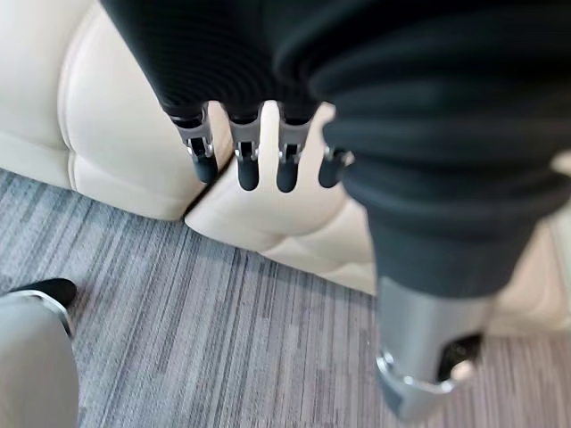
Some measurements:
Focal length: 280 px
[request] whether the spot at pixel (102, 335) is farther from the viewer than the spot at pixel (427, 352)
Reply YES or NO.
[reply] YES.
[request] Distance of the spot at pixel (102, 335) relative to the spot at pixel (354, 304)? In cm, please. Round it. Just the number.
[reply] 71
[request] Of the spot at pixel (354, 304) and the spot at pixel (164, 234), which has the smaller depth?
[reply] spot at pixel (164, 234)
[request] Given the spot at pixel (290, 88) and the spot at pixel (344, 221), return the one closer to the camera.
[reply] spot at pixel (290, 88)
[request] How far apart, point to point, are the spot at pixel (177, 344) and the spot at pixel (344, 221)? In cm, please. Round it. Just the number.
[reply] 47
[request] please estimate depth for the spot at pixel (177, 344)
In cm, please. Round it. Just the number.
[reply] 64
